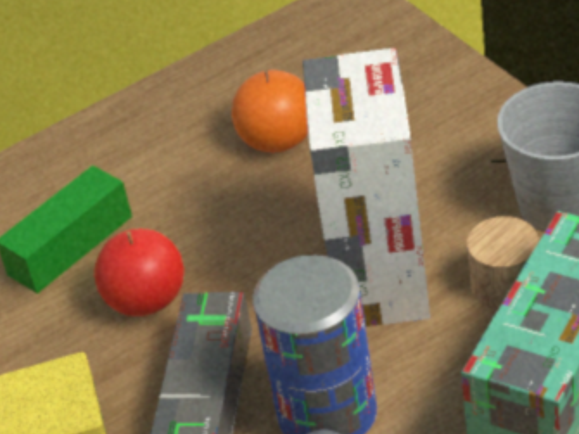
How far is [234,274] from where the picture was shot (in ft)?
4.143

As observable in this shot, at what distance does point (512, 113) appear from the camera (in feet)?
4.058

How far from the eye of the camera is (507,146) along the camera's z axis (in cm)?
120.4

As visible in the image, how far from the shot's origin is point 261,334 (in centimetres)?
107.9

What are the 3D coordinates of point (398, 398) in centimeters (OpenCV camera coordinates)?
(7.3, 12.1, 115.7)

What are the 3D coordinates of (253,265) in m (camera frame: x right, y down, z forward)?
(-0.026, 0.035, 1.267)

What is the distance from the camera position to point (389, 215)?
3.725 ft

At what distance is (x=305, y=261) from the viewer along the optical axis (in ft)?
3.570

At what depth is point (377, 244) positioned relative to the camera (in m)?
1.153

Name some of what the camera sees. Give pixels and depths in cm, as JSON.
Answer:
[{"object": "sponge", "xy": [16, 422], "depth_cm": 115.4}, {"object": "box", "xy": [367, 180], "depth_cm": 111.4}]

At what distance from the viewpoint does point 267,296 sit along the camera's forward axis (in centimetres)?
107.1
